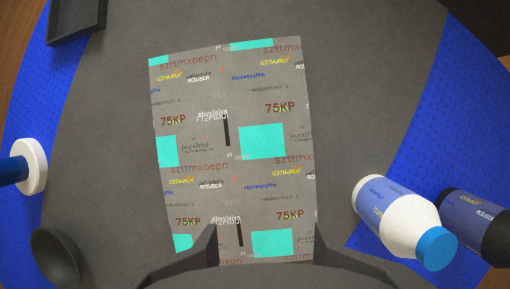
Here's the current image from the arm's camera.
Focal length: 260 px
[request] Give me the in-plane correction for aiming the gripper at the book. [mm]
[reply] left: 28, up: 34
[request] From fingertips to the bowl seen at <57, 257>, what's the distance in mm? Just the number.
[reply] 397
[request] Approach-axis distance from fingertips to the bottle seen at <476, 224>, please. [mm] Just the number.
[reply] 60
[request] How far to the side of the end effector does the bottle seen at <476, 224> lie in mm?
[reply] right: 216
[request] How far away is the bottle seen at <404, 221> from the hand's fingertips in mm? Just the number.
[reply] 111
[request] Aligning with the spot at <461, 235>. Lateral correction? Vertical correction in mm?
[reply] right: 216, down: 54
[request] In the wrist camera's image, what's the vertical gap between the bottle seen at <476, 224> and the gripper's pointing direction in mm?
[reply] down: 34
